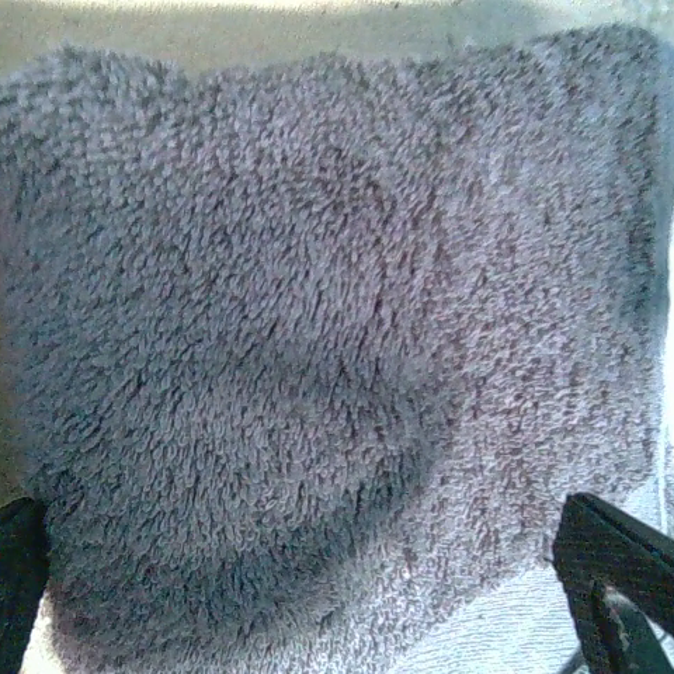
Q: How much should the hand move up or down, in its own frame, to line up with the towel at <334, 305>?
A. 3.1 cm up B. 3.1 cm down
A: A.
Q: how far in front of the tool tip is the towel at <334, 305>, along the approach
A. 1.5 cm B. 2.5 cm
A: B.
